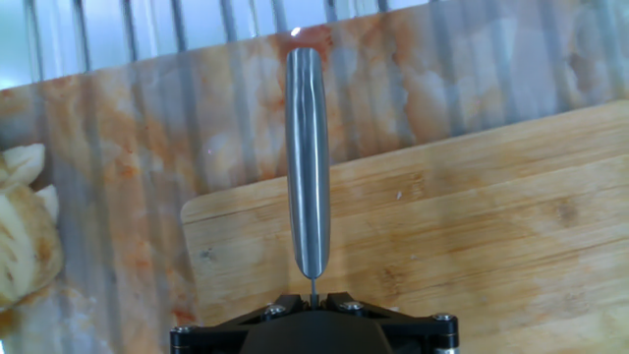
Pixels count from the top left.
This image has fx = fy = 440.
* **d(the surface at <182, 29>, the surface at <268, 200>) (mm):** 156
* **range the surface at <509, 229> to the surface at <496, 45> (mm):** 138
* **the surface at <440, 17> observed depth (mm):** 340
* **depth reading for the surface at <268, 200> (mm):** 324
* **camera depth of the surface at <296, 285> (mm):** 319
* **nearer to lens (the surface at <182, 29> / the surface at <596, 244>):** surface at <596, 244>
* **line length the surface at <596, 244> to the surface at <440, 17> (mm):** 198
